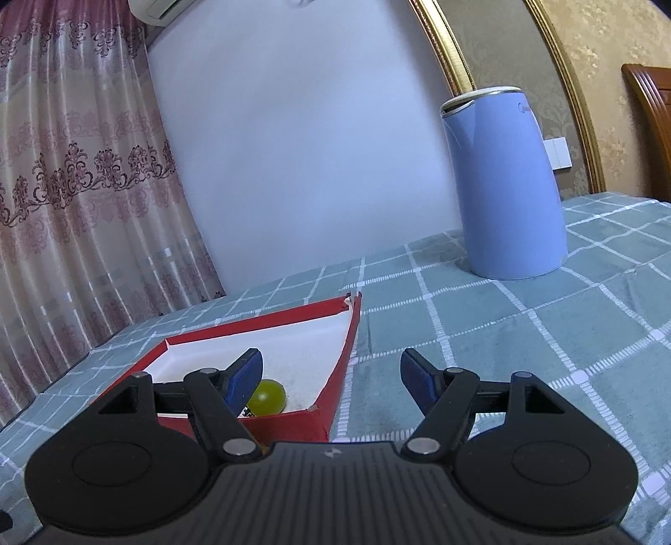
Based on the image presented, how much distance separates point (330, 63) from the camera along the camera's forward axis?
2.942 ft

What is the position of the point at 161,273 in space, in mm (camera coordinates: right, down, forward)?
(-747, -26, 1236)

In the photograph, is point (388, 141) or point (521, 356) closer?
point (521, 356)

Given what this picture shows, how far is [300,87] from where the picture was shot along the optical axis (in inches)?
38.08

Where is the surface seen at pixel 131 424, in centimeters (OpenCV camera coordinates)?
(-4.6, 3.3, 5.5)

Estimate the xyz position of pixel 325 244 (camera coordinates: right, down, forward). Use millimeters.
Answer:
(-24, -128, 1164)

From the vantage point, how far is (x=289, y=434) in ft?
0.641

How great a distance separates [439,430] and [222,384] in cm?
6.9

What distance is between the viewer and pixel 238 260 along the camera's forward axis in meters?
1.348

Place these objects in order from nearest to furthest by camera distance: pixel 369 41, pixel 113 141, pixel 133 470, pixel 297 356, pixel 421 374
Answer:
pixel 133 470, pixel 421 374, pixel 297 356, pixel 369 41, pixel 113 141

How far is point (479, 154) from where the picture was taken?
0.304 m

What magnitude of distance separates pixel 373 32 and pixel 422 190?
578 mm

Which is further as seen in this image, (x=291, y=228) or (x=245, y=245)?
(x=245, y=245)

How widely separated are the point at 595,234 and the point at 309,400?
1.474 feet

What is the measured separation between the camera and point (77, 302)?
2.811 ft

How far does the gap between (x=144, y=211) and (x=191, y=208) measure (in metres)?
0.236

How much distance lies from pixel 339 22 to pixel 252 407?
1159 millimetres

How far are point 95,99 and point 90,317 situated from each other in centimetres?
93.0

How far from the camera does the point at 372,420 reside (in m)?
0.208

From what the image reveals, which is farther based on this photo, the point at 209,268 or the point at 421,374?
the point at 209,268

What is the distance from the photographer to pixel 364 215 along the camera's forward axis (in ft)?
3.504

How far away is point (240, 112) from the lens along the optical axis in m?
1.082

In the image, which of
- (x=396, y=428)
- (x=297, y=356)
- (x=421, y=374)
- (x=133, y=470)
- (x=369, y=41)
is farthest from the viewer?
(x=369, y=41)
